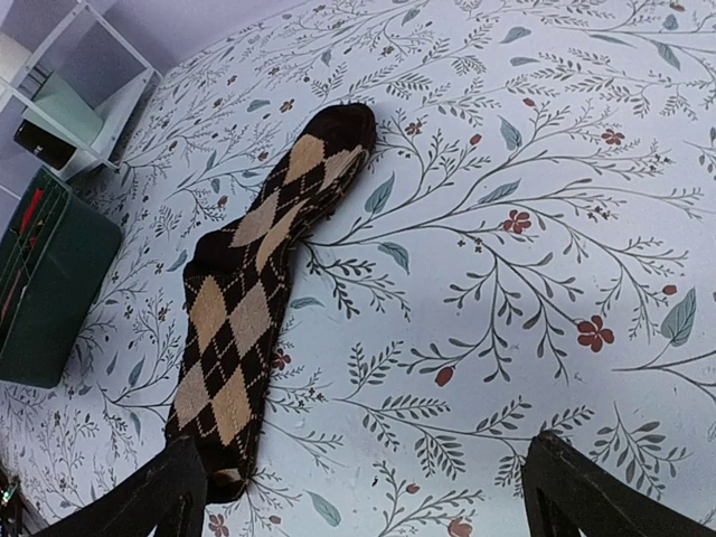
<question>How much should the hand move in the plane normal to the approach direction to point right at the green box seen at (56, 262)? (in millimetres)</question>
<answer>Left: 308 mm / down: 38 mm.</answer>
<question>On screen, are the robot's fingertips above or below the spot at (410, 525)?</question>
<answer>Above.</answer>
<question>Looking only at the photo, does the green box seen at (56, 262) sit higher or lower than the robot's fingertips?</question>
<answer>Higher.</answer>
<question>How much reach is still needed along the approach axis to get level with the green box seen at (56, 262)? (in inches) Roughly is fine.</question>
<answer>8 in.</answer>
